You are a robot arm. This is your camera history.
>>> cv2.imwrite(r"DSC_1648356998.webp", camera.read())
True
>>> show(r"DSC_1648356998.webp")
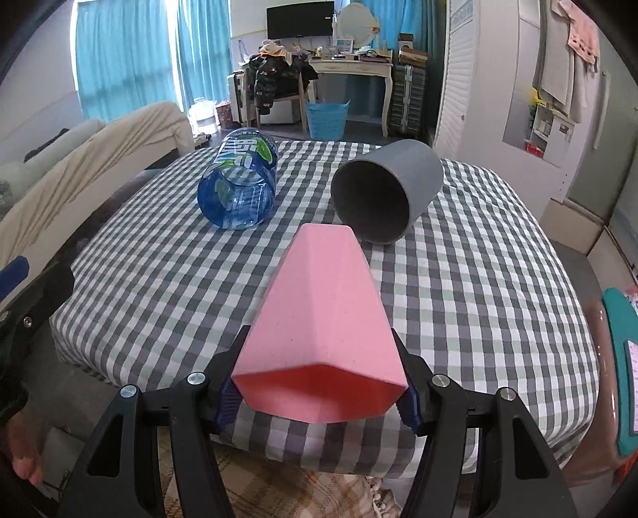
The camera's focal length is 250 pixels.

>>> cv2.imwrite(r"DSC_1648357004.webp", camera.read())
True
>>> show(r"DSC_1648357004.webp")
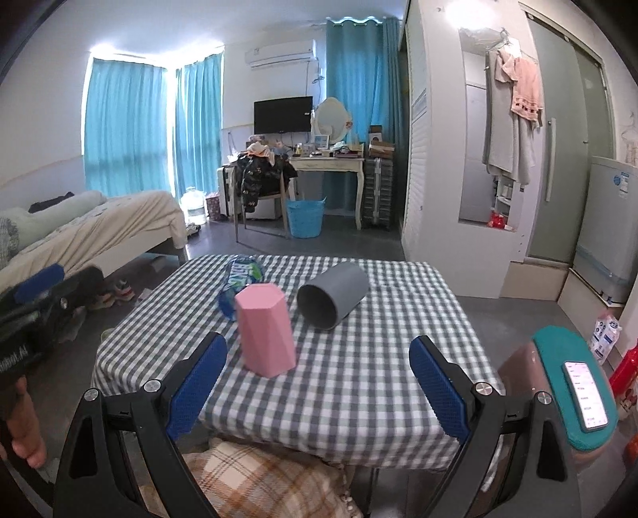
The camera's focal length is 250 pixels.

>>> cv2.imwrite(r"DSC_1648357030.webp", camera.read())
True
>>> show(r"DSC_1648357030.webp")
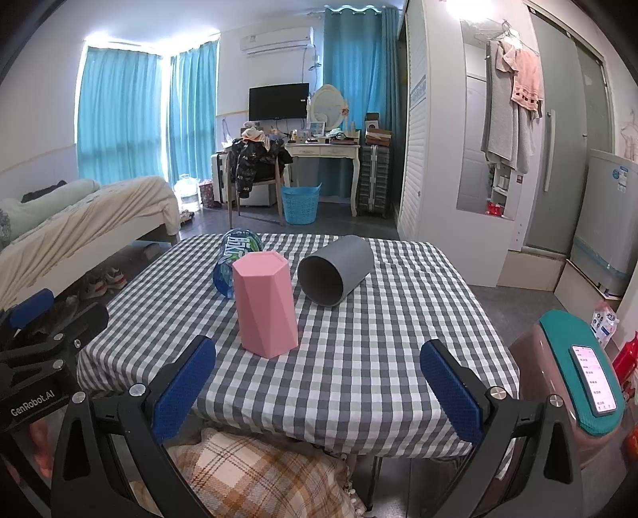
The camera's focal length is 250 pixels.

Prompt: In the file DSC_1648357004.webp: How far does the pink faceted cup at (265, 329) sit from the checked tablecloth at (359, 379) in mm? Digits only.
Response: 121

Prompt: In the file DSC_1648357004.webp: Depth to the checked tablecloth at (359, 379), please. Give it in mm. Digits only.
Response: 259

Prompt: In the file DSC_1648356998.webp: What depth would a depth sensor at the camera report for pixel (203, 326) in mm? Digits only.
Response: 147

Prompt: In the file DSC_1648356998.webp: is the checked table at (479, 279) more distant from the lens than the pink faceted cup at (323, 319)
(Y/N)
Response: Y

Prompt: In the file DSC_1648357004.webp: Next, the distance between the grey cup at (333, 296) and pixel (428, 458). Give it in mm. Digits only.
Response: 236

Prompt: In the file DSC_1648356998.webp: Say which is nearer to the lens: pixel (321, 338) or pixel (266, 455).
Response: pixel (321, 338)

